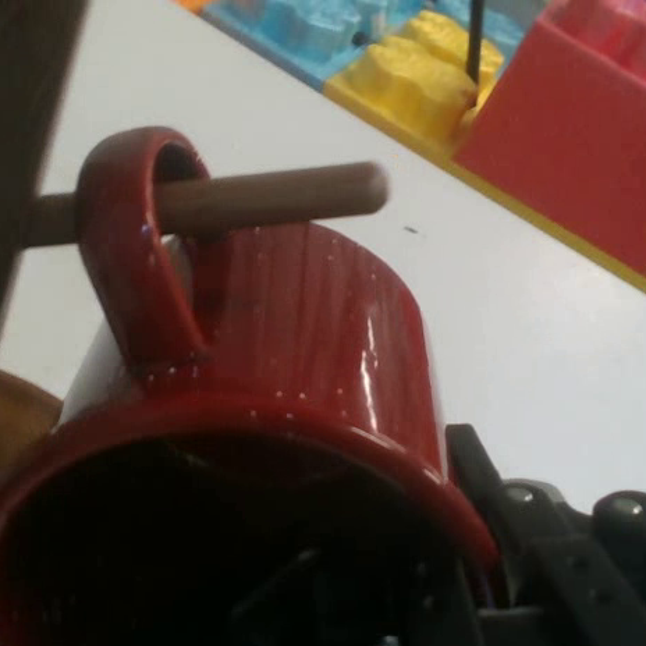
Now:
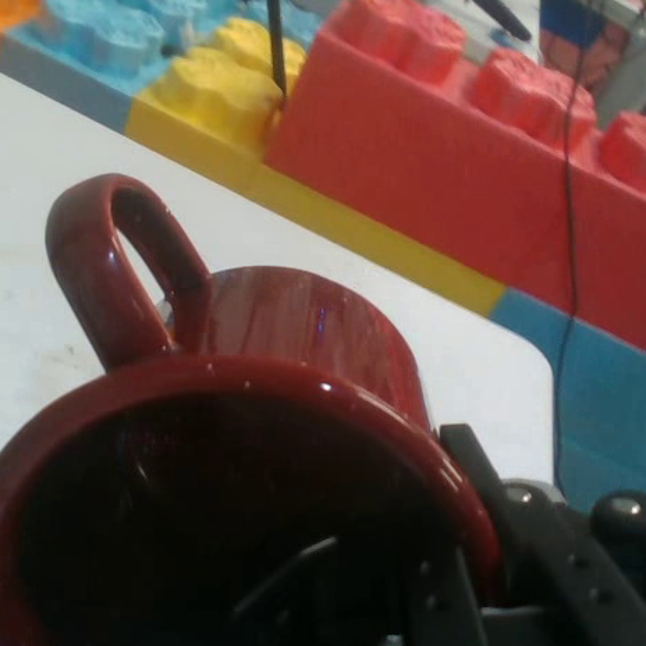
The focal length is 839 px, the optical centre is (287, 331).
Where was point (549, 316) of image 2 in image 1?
out of view
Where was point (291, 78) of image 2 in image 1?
[484, 75]
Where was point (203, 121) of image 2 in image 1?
[394, 112]
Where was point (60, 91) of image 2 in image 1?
hidden
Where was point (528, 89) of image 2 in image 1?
out of view
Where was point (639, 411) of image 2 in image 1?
out of view
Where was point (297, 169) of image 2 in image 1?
[490, 167]
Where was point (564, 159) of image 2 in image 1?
out of view
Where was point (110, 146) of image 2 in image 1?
[326, 115]
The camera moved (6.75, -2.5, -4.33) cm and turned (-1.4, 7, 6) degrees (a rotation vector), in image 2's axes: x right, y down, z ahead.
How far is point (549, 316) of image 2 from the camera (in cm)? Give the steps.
In image 1: out of view, so can't triangulate
Estimated depth ≈ 92.0 cm
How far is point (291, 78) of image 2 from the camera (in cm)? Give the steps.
In image 1: (484, 75)
Lens distortion: small
Corrected for the turn = (484, 75) rotated by (1.4, -7, -6) degrees = (351, 44)
Shift in x = 351 - 291 = 60 px
Pixels from centre = 351 - 287 = 64 px
Depth = (focal length * move right - pixels from centre * move ahead) / shift = (839 * 6.75 - 64 * (-4.33)) / 60 = (5663.25 - (-277.12)) / 60 = 5940.37 / 60 = 99.0 cm
